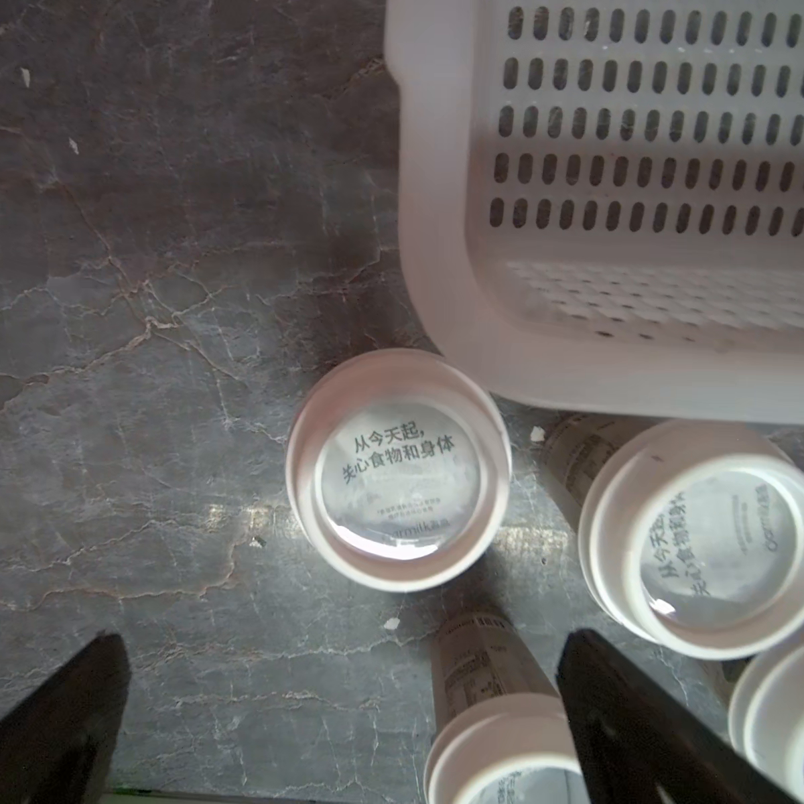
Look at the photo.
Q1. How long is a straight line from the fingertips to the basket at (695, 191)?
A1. Estimated at 8.4 inches.

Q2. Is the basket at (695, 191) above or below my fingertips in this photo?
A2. In the photo, the basket at (695, 191) is above the fingertips.

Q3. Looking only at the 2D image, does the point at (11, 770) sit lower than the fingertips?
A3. Yes.

